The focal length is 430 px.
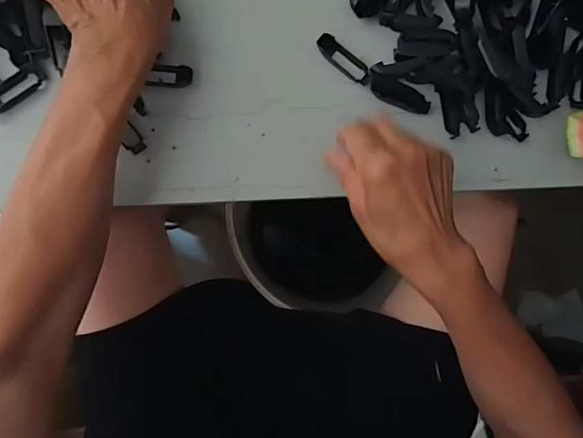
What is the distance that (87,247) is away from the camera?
31.0 centimetres

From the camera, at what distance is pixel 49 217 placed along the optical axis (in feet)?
0.941

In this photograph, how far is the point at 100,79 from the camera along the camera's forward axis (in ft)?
0.974

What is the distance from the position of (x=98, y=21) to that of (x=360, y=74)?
20.6cm

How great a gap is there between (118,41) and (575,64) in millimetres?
391

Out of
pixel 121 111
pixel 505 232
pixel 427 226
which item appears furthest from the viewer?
pixel 505 232

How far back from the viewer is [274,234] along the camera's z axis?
82.4cm

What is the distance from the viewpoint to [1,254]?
0.275m

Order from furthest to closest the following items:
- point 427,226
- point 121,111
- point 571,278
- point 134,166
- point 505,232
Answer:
point 571,278 > point 505,232 > point 134,166 > point 121,111 > point 427,226

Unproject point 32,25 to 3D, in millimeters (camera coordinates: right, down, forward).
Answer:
(-204, -155, 351)

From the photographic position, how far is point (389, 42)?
0.374m

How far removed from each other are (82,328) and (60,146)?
0.171 m

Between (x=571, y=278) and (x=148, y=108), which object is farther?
(x=571, y=278)

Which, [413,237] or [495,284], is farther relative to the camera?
[495,284]

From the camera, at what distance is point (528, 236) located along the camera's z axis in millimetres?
909

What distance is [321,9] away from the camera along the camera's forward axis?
1.224ft

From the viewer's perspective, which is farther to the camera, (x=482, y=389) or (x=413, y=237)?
(x=482, y=389)

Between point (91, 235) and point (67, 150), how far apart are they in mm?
60

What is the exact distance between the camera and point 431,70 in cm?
35.8

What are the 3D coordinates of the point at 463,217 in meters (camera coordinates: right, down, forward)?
(0.192, -0.003, 0.460)

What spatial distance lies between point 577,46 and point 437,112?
0.517 ft

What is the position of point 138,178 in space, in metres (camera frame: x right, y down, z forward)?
(-0.124, -0.035, 0.364)

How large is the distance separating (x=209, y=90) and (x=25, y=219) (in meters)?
0.170
